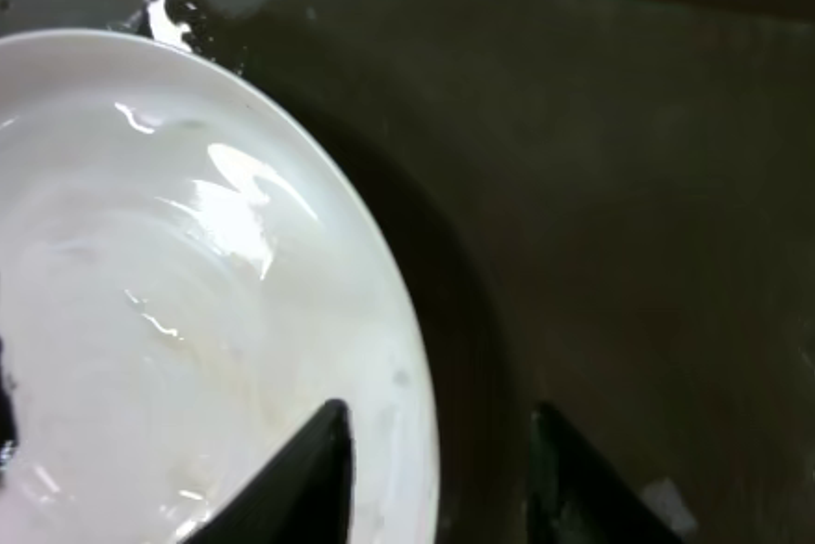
fingertip advance needed to reach the white plate near (186, 303) - 5.6 centimeters.
the white plate near (186, 303) left-right relation to gripper - Left.
